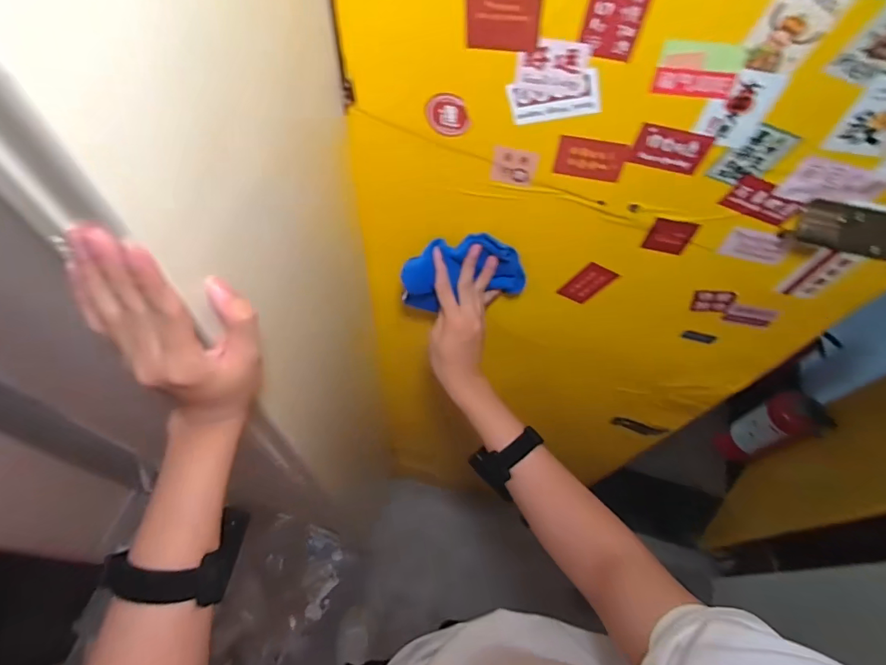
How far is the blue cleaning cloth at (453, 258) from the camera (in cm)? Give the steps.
Opposite edges: (400, 283), (519, 257)
Physical size ≈ 13.9 cm
Size in pixels = √((519 − 400)² + (283 − 257)²) = 122 px
Focal length ≈ 470 px
Distance = focal length × physical size / size in pixels = 470 × 13.9 / 122 = 53.5 cm
